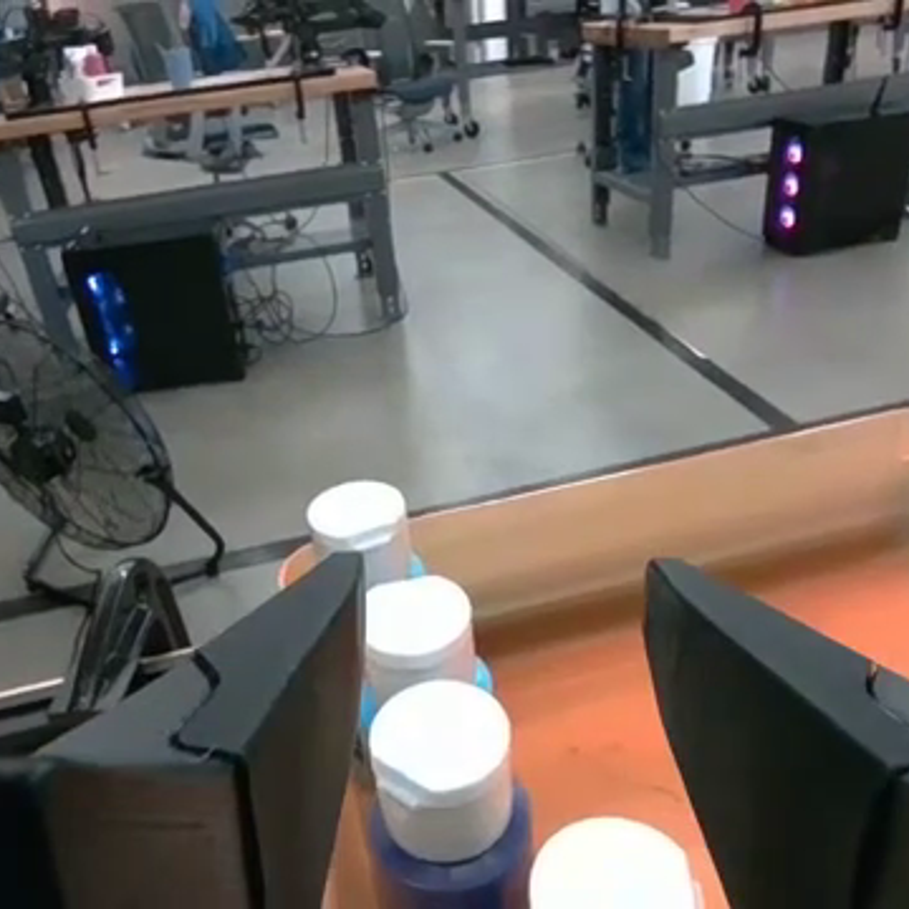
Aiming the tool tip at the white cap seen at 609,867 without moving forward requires 2 centimeters right and 5 centimeters down.
